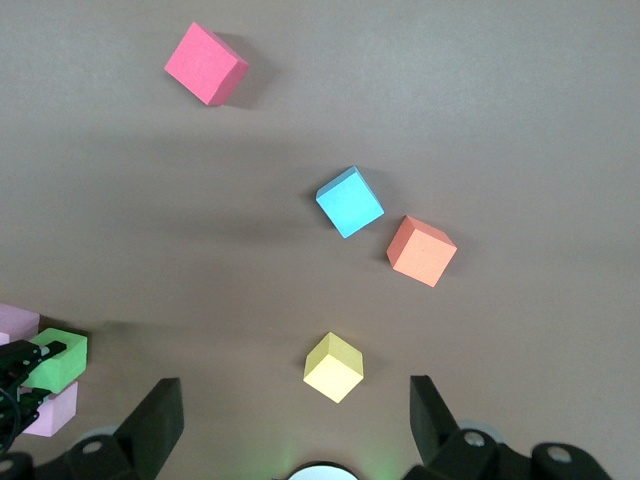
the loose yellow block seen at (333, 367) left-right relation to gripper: Right.
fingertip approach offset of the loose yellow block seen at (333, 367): 0.36 m.
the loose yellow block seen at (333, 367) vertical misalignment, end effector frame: 0.16 m down.
